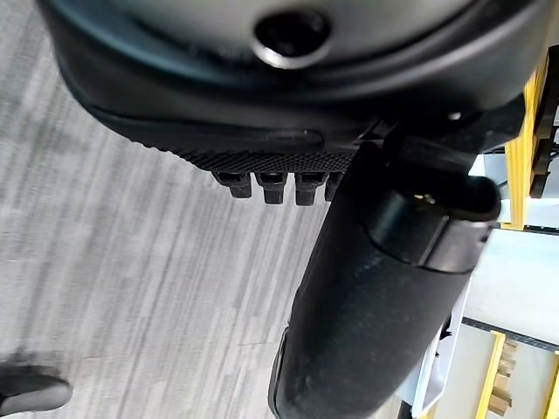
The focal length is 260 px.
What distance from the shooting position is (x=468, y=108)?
0.053m

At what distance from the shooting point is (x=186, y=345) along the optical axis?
2.330 ft

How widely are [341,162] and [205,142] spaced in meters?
0.046

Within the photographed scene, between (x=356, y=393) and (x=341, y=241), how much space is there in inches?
2.11

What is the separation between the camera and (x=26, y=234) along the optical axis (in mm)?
459

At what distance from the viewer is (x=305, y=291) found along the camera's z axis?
0.090 m

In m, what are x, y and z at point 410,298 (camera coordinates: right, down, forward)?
(0.031, 0.020, 0.069)

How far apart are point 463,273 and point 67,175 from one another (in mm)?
631

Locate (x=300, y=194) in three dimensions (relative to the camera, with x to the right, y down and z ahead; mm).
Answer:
(4, -17, 165)

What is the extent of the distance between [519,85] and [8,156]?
0.643 meters

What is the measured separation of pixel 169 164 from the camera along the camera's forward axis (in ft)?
2.012

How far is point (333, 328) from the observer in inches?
3.21

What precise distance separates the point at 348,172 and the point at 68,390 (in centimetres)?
75.1

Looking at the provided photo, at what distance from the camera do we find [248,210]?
790 mm

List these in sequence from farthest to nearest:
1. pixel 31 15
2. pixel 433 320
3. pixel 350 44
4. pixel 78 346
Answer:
1. pixel 78 346
2. pixel 31 15
3. pixel 433 320
4. pixel 350 44

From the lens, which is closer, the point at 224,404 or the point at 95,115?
the point at 95,115

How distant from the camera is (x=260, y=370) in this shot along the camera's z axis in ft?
3.027

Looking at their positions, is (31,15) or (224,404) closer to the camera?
(31,15)

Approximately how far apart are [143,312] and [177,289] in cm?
8.7

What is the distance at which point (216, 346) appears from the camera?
779 millimetres

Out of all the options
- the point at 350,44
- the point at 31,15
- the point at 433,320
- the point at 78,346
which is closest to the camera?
the point at 350,44

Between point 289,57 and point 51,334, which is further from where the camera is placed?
point 51,334

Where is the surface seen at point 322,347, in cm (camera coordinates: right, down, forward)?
(1.0, 4.1, 8.6)
